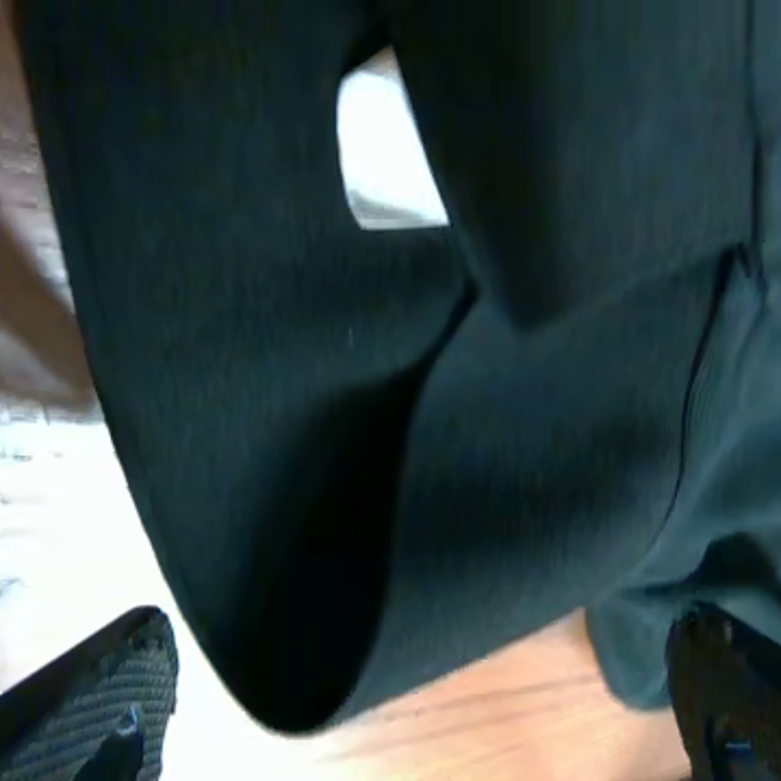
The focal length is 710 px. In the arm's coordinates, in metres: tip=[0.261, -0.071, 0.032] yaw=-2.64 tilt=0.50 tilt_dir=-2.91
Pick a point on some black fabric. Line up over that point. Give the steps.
Black fabric: pixel (595, 326)
Going straight down, the gripper lands at: (331, 497)
Error right in the image: about 0.058 m
Error up in the image: about 0.016 m
Image right, in the arm's axes = (cos(yaw), sin(yaw)) = (cos(-2.64), sin(-2.64)) = (-0.877, -0.481)
Image up, in the arm's axes = (-sin(yaw), cos(yaw)) = (0.481, -0.877)
Move = error right * image right + error up * image up = 0.058 * (-0.877, -0.481) + 0.016 * (0.481, -0.877) = (-0.043, -0.042) m
Goal = tip + move = (0.261, -0.071) + (-0.043, -0.042) = (0.218, -0.113) m
Distance to move = sqrt((-0.043)^2 + (-0.042)^2) = 0.060 m
Lined up before the move (within 0.02 m)? 0.060 >= 0.02, so no
